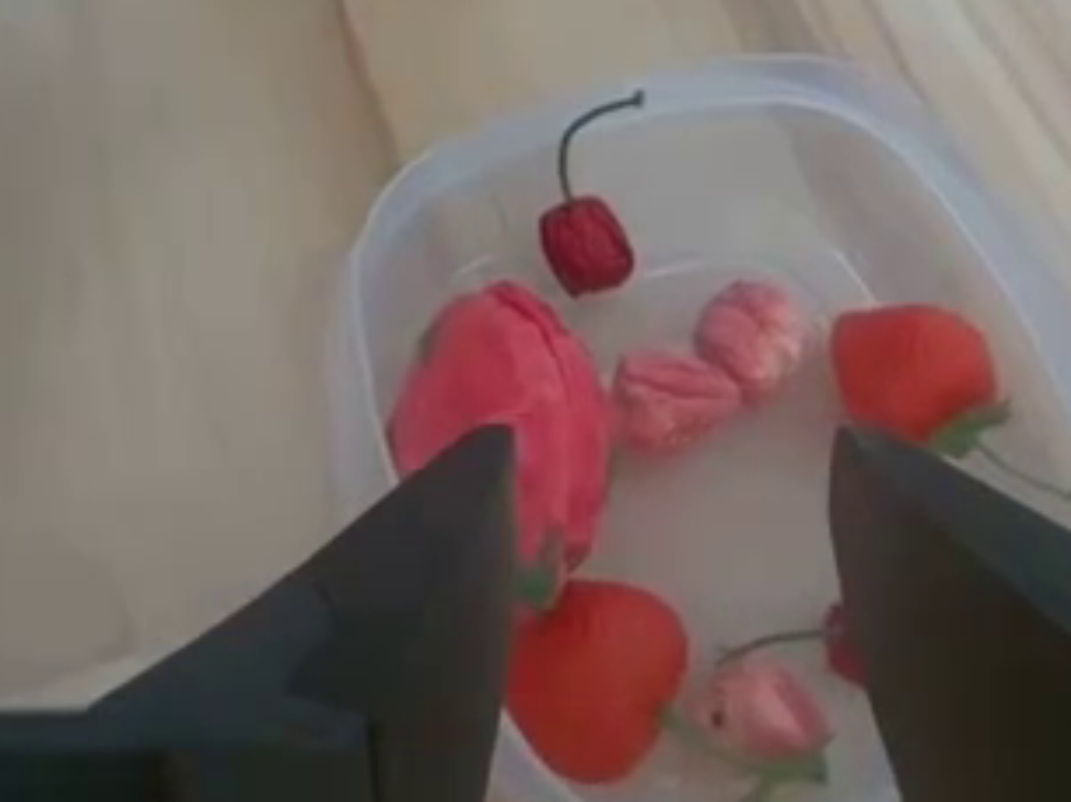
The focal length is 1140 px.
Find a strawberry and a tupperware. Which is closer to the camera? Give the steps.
Strawberry: pixel (596, 674), depth ≈ 22.4 cm
Tupperware: pixel (782, 173), depth ≈ 33.0 cm
Depths: 22.4 < 33.0
Answer: strawberry
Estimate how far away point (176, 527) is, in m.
0.255
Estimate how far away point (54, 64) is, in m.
0.303
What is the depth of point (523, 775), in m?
0.217
